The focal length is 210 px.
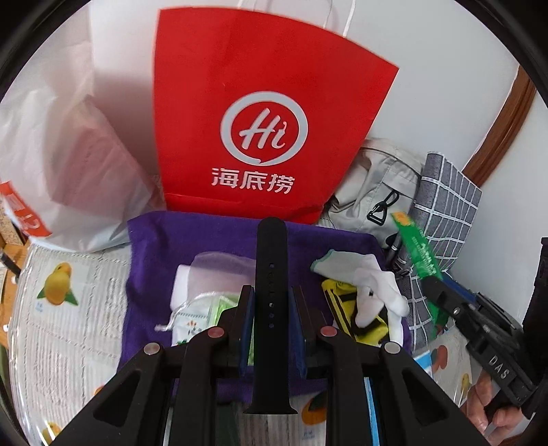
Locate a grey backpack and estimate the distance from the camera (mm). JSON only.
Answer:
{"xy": [373, 185], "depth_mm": 283}

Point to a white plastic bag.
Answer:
(58, 154)

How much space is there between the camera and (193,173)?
0.220 m

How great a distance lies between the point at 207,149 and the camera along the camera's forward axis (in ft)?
0.642

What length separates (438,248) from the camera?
0.302 metres

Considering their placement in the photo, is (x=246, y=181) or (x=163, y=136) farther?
(x=246, y=181)

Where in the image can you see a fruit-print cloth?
[62, 309]

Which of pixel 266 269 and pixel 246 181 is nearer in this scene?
pixel 266 269

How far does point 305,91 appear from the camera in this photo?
153mm

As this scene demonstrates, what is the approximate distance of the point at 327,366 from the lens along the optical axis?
0.215 feet

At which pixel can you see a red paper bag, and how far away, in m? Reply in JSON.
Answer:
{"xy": [260, 130], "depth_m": 0.183}

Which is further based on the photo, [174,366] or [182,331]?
[182,331]

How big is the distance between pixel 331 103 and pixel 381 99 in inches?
2.27

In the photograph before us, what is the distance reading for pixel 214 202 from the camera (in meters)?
0.260

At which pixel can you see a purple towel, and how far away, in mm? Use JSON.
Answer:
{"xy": [158, 253], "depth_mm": 217}

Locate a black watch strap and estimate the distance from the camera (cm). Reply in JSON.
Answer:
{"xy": [271, 274], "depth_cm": 12.9}

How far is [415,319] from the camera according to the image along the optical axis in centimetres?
24.7

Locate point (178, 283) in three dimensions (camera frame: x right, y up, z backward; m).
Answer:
(-0.094, -0.046, -0.197)

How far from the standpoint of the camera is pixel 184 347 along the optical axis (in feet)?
0.241

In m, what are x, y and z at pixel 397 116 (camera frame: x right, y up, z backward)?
(0.234, 0.225, -0.286)

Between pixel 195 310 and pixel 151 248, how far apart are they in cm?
8.9

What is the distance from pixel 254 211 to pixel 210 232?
64 mm

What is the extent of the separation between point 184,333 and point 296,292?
14.0cm
